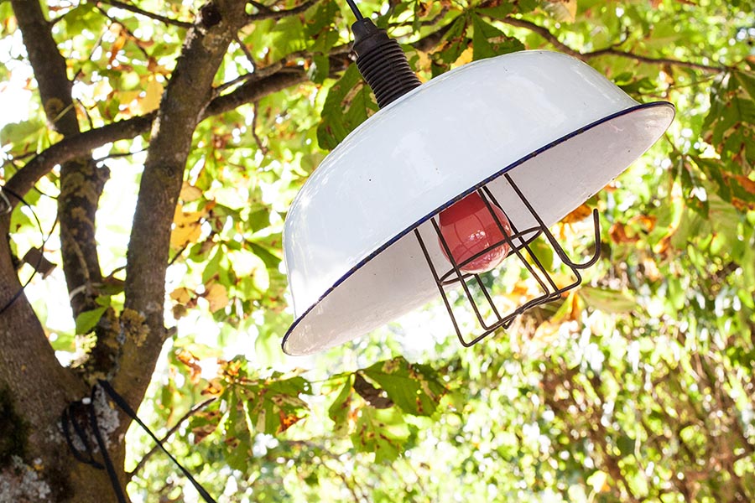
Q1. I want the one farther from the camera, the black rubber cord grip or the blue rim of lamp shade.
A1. black rubber cord grip

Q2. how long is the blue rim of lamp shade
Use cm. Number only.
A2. 32.9

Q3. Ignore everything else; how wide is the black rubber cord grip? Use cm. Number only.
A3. 4.4

